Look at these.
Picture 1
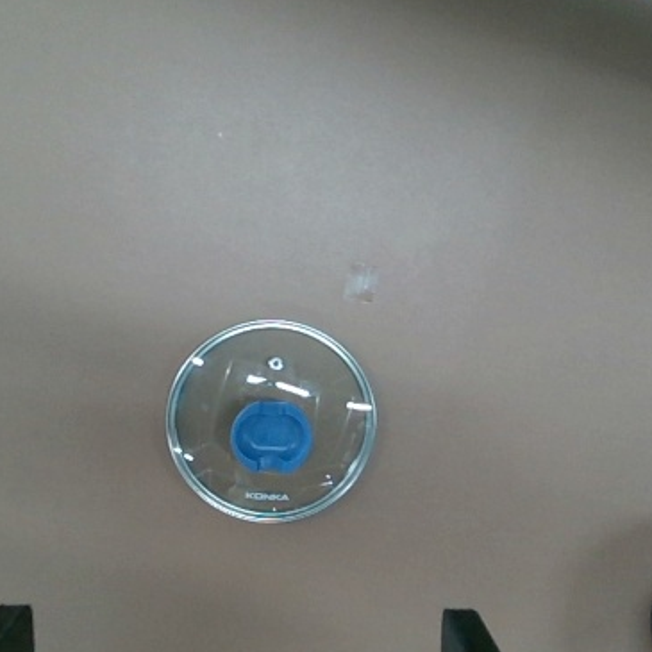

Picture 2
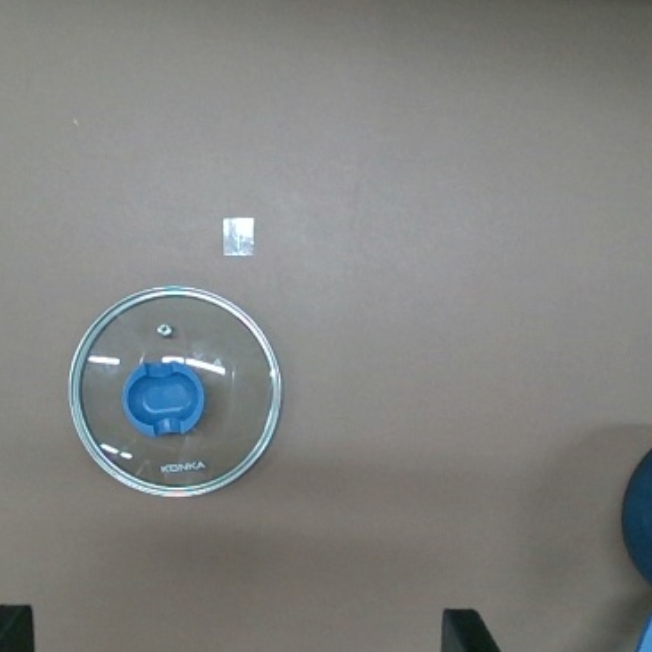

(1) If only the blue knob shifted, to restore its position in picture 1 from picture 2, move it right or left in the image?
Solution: right
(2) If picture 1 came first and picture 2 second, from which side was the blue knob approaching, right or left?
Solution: right
